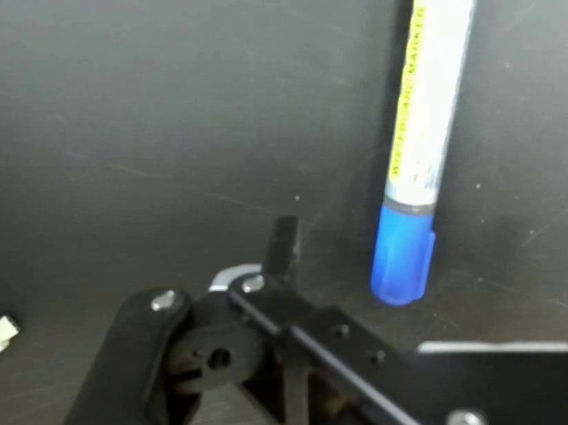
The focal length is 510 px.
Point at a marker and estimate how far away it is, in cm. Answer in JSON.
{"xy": [432, 80], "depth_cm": 15.1}
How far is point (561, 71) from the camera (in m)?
0.17
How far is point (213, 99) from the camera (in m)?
0.17
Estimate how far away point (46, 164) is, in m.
0.17
